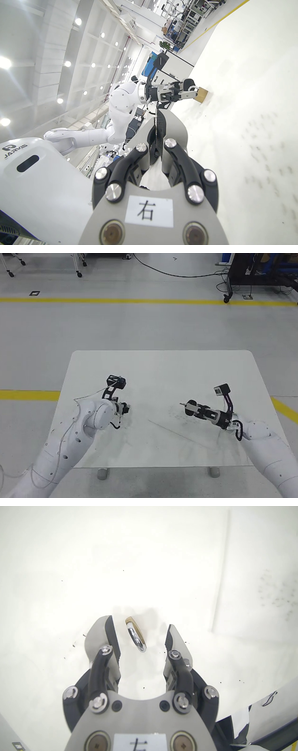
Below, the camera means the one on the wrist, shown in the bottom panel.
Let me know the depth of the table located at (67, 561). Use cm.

It's 14.6 centimetres away.

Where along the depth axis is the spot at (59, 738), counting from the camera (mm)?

Roughly 195 millimetres.

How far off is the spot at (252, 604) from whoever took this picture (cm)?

Roughly 18.8 centimetres.

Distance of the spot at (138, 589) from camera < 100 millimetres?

No.

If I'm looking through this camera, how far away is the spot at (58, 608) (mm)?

Approximately 155 millimetres.

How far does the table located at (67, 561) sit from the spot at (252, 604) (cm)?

Roughly 29.5 centimetres.

